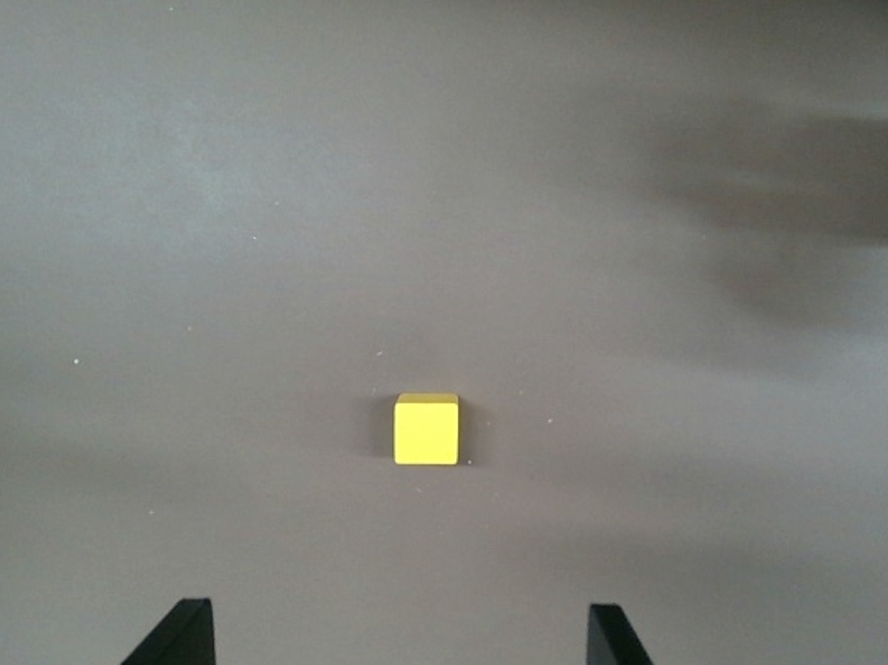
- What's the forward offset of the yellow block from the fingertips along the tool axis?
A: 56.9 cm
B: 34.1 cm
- B
